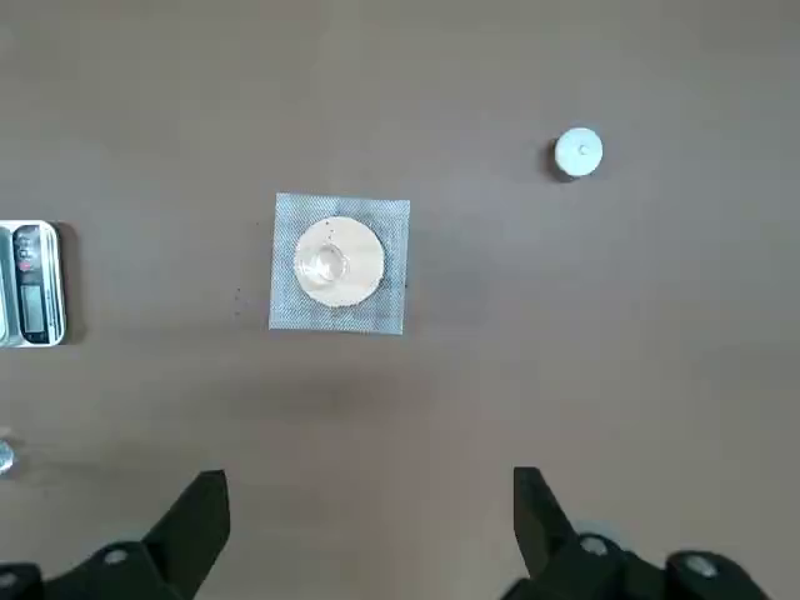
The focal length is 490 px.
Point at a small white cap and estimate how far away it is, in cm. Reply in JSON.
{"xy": [579, 146], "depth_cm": 53.1}
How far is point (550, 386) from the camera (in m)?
0.585
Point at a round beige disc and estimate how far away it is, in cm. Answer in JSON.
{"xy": [338, 253], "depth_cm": 44.3}
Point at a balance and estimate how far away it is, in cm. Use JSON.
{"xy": [31, 293], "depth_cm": 56.4}
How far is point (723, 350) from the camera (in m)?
0.577
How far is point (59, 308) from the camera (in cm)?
56.8
